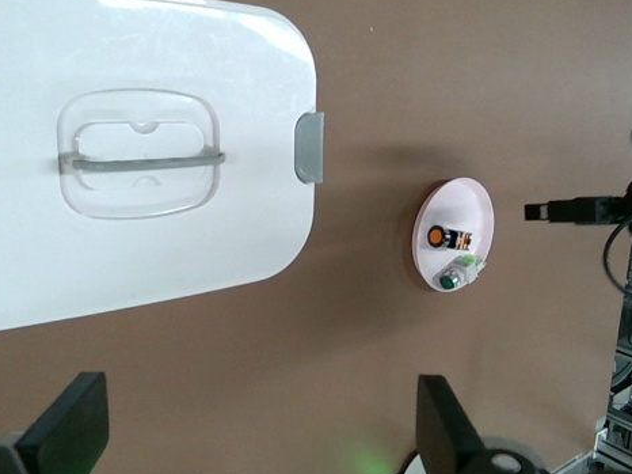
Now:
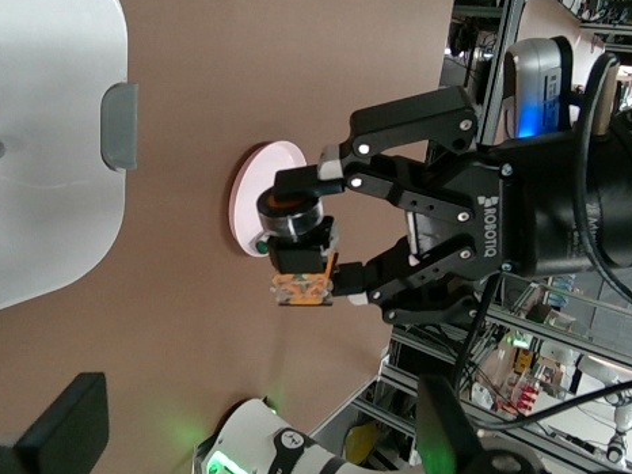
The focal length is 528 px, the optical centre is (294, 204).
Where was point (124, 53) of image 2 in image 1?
[313, 89]
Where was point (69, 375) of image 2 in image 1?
[268, 380]
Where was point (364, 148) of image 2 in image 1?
moved
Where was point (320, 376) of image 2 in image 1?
[518, 436]
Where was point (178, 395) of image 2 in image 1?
[364, 422]
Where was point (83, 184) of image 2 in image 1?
[280, 192]
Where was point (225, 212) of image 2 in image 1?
[408, 246]
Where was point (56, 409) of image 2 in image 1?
on the gripper
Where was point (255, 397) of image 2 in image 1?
hidden
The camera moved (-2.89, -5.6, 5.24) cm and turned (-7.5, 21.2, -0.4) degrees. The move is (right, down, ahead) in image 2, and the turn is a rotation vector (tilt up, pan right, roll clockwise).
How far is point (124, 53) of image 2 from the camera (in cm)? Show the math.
Same point in image 1: (313, 89)
Lens distortion: small
Corrected for the turn = (313, 89) rotated by (7.5, -21.2, 0.4) degrees = (108, 3)
Shift in y = 3 - 53 = -50 px
Pixels from centre = 3 - 204 = -201 px
Depth = (focal length × move down - pixels from centre × move ahead) / shift = (528 × (-5.6) - (-201) × 5.24) / (-50) = (-2956.8 - (-1053.24)) / (-50) = -1903.56 / (-50) = 38.1 cm
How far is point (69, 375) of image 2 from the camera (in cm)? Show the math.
Same point in image 1: (268, 380)
Lens distortion: small
Corrected for the turn = (268, 380) rotated by (7.5, -21.2, 0.4) degrees = (62, 317)
Shift in y = 317 - 375 = -58 px
Pixels from centre = 317 - 204 = 113 px
Depth = (focal length × move down - pixels from centre × move ahead) / shift = (528 × (-5.6) - 113 × 5.24) / (-58) = (-2956.8 - 592.12) / (-58) = -3548.92 / (-58) = 61.2 cm
